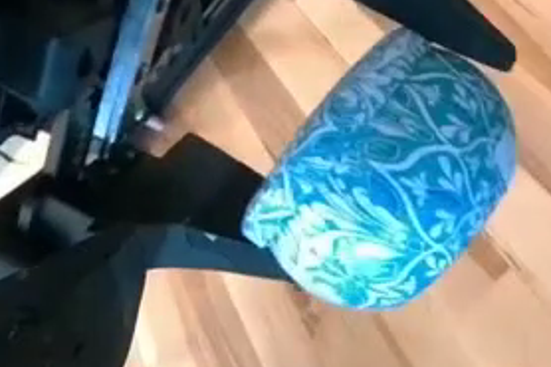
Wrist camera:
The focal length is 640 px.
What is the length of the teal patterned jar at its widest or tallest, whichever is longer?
5.7 cm.

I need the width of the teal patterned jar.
3.8 cm.

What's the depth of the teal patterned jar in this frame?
11.5 cm.

